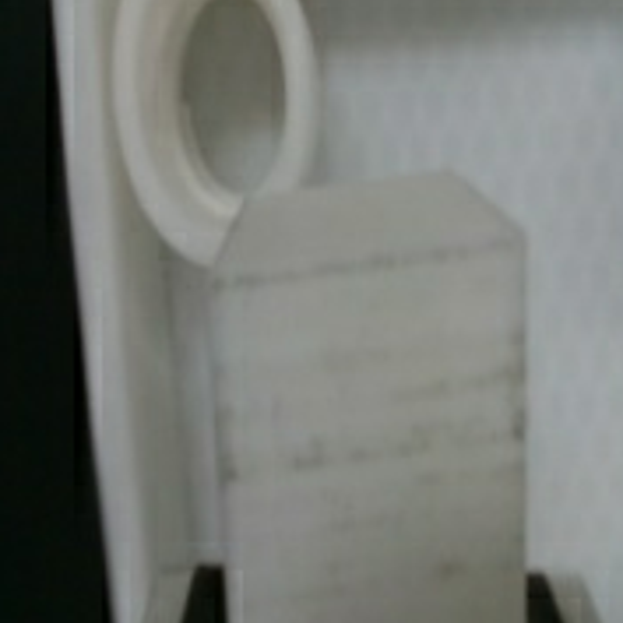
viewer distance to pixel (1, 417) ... 13.3 cm
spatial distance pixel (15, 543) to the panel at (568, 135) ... 13.7 cm
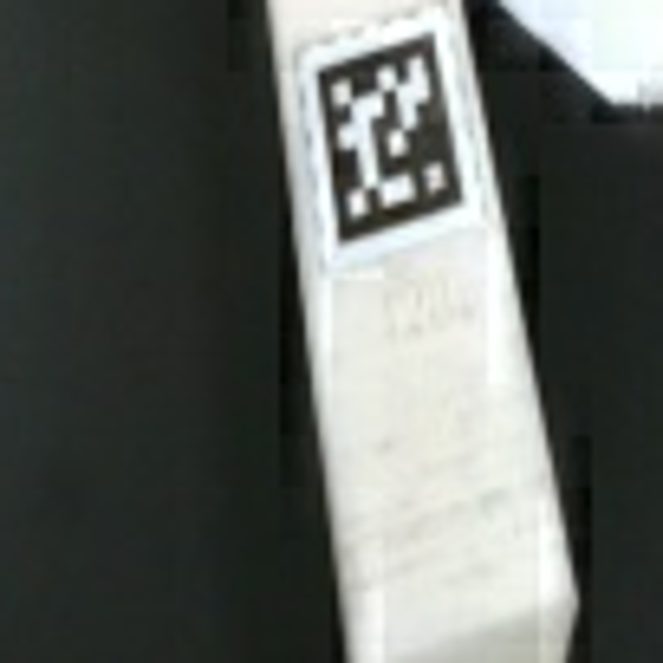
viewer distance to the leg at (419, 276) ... 15.4 cm
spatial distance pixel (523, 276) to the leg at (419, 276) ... 4.0 cm
